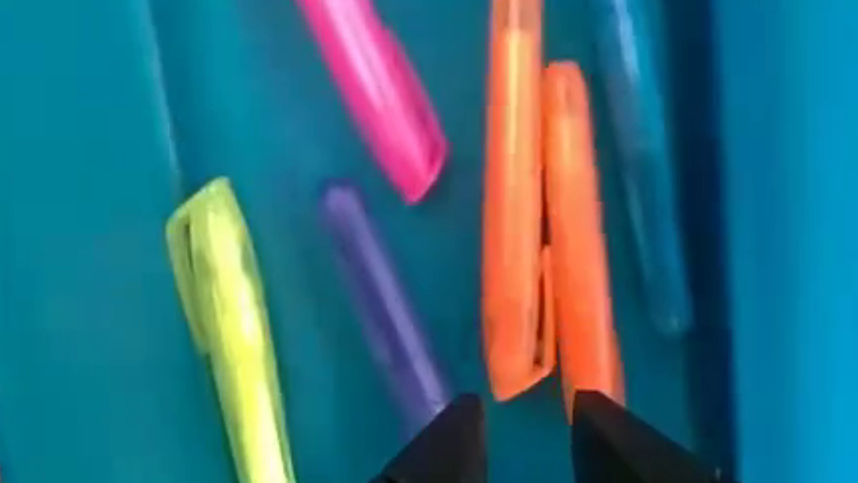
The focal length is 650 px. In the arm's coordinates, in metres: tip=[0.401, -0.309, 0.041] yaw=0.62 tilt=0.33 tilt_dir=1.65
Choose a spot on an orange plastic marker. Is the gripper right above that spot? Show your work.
Orange plastic marker: at (515, 248)
Spot straight below the gripper: (499, 385)
Offset right in the picture ~ 0.002 m
Offset up in the picture ~ 0.028 m
Picture right, in the arm's axes = (cos(yaw), sin(yaw)) = (cos(0.62), sin(0.62)) = (0.814, 0.581)
Picture up, in the arm's axes = (-sin(yaw), cos(yaw)) = (-0.581, 0.814)
Move = offset right * picture right + offset up * picture up = 0.002 * (0.814, 0.581) + 0.028 * (-0.581, 0.814) = (-0.015, 0.024) m
Goal = tip + move = (0.401, -0.309) + (-0.015, 0.024) = (0.386, -0.285) m
Length of the move = sqrt((-0.015)**2 + 0.024**2) = 0.028 m
Lined up (within 0.02 m)? 0.028 >= 0.02, so no
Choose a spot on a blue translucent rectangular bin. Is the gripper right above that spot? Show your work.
Blue translucent rectangular bin: at (112, 74)
Spot straight below the gripper: (499, 385)
Offset right in the picture ~ -0.072 m
Offset up in the picture ~ 0.059 m
Picture right, in the arm's axes = (cos(yaw), sin(yaw)) = (cos(0.62), sin(0.62)) = (0.814, 0.581)
Picture up, in the arm's axes = (-sin(yaw), cos(yaw)) = (-0.581, 0.814)
Move = offset right * picture right + offset up * picture up = -0.072 * (0.814, 0.581) + 0.059 * (-0.581, 0.814) = (-0.093, 0.006) m
Goal = tip + move = (0.401, -0.309) + (-0.093, 0.006) = (0.308, -0.303) m
Length of the move = sqrt((-0.093)**2 + 0.006**2) = 0.093 m
Lined up (within 0.02 m)? 0.093 >= 0.02, so no
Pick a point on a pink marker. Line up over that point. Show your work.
Pink marker: at (388, 102)
Spot straight below the gripper: (499, 385)
Offset right in the picture ~ -0.023 m
Offset up in the picture ~ 0.057 m
Picture right, in the arm's axes = (cos(yaw), sin(yaw)) = (cos(0.62), sin(0.62)) = (0.814, 0.581)
Picture up, in the arm's axes = (-sin(yaw), cos(yaw)) = (-0.581, 0.814)
Move = offset right * picture right + offset up * picture up = -0.023 * (0.814, 0.581) + 0.057 * (-0.581, 0.814) = (-0.052, 0.033) m
Goal = tip + move = (0.401, -0.309) + (-0.052, 0.033) = (0.349, -0.276) m
Length of the move = sqrt((-0.052)**2 + 0.033**2) = 0.062 m
Lined up before the move (within 0.02 m)? 0.062 >= 0.02, so no
